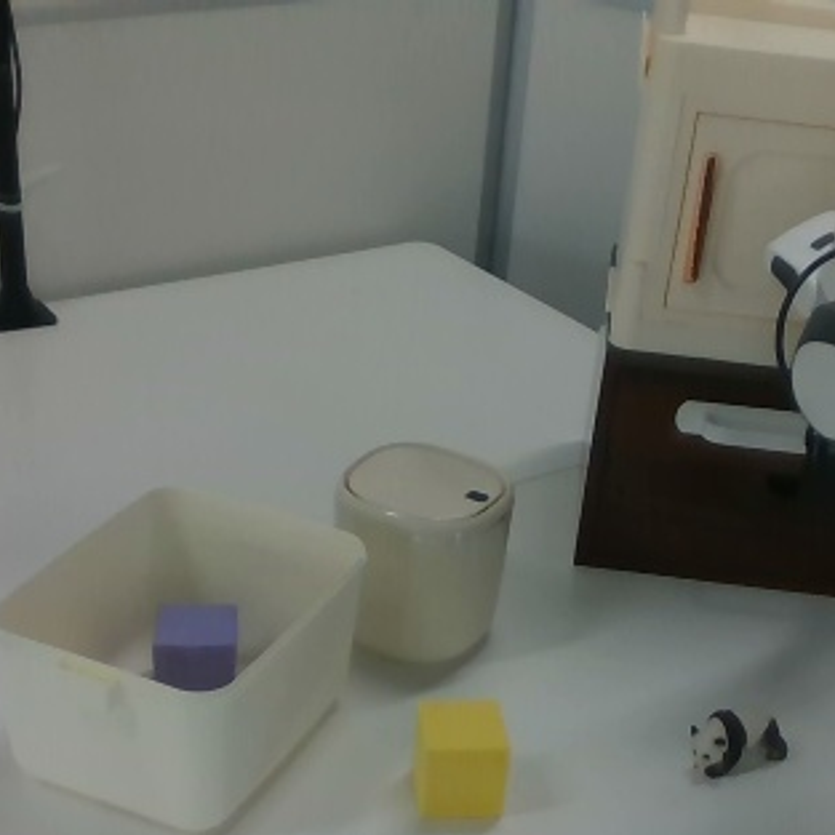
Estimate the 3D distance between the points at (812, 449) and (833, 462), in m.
0.04
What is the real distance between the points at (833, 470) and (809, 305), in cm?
13.8
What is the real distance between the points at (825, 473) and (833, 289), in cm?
16.6
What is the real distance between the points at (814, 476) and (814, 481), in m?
0.01
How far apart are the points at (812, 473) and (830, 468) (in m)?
0.01
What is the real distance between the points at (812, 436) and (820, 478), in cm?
3.4
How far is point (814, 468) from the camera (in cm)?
123.9
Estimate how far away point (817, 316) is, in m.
1.03
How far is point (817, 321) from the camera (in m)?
1.02
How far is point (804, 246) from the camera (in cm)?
117.3
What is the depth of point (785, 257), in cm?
117.3
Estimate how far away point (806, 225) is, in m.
1.19
